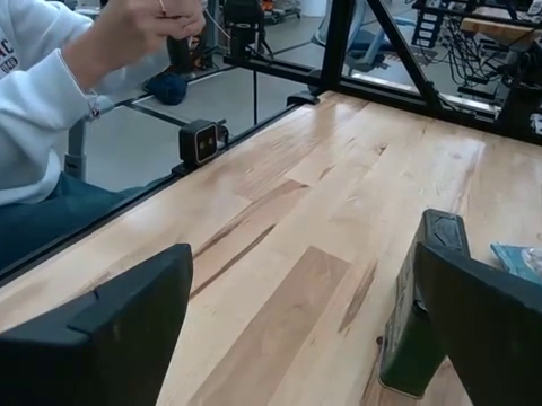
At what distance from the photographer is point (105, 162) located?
2161 millimetres

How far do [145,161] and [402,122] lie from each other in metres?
1.796

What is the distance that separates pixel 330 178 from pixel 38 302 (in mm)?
365

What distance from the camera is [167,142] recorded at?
2.424m

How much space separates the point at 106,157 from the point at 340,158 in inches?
78.36

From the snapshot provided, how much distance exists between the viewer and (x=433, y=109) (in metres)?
0.749

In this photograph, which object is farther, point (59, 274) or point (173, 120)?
point (173, 120)

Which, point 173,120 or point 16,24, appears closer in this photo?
point 16,24

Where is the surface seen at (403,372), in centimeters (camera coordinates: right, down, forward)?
(9.2, 11.7, 25.1)

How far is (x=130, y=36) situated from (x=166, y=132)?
7.442ft

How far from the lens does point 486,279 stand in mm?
80

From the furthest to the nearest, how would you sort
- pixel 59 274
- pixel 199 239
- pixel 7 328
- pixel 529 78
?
pixel 529 78, pixel 199 239, pixel 59 274, pixel 7 328

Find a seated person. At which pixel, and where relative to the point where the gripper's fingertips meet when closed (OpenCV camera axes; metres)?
(1, 124), offset (-0.293, -0.101, 0.272)

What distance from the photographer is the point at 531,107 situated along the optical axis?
0.656 metres

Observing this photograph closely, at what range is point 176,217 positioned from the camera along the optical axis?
0.413 metres

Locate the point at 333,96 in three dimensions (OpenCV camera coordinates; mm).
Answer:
(138, -236, 810)

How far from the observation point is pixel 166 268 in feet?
0.281

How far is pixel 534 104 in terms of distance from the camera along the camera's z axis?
25.68 inches
